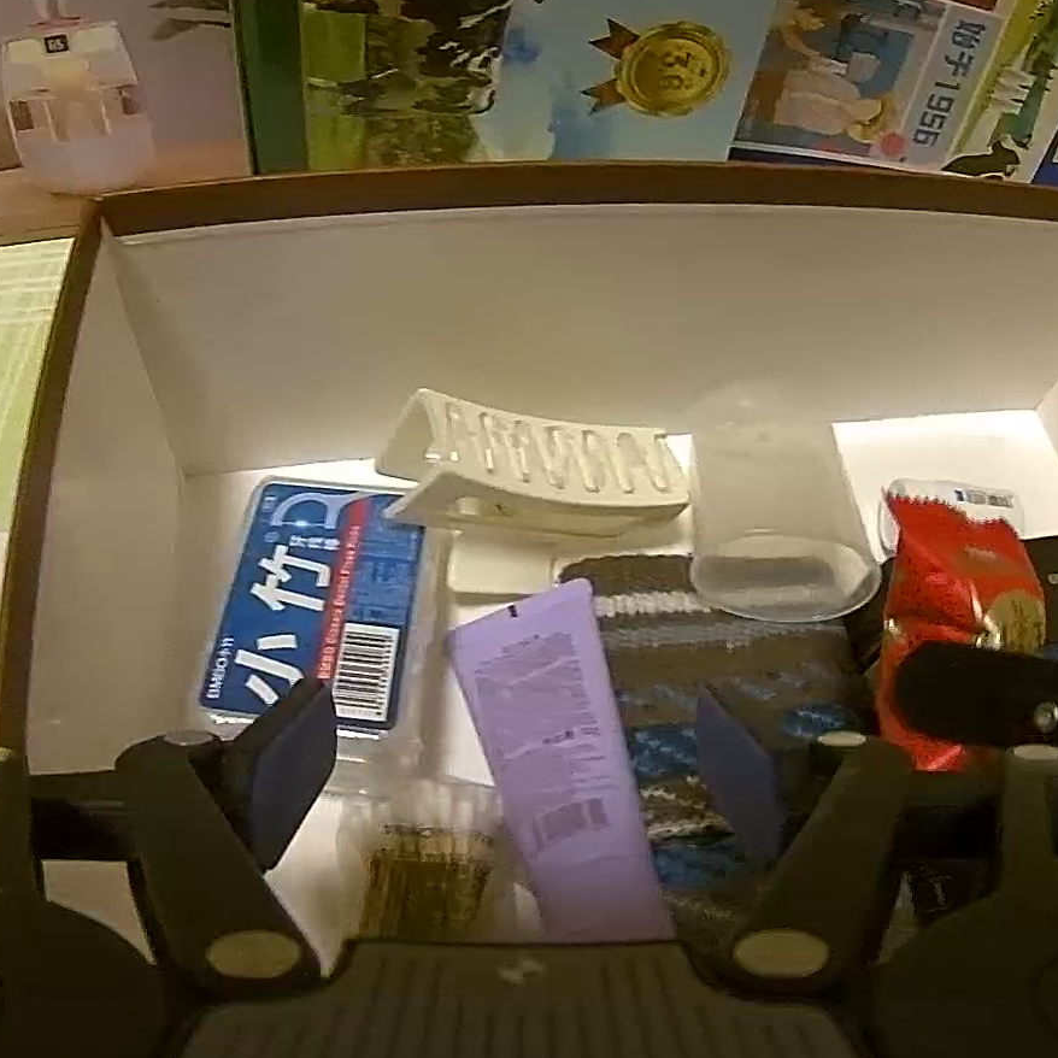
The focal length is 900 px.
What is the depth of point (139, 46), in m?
0.274
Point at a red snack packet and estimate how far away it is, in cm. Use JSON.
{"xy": [960, 576], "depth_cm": 16.4}
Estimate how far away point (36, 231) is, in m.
0.331
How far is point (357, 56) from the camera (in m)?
0.297
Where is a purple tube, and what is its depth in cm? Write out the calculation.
Location: (532, 669)
Edge pixels: (499, 788), (626, 758)
Span in pixels = √((626 − 499)² + (788 − 758)²) = 130 px
Physical span ≈ 3.2 cm
Depth = focal length × physical span / span in pixels = 900 × 3.2 / 130 = 22.2 cm
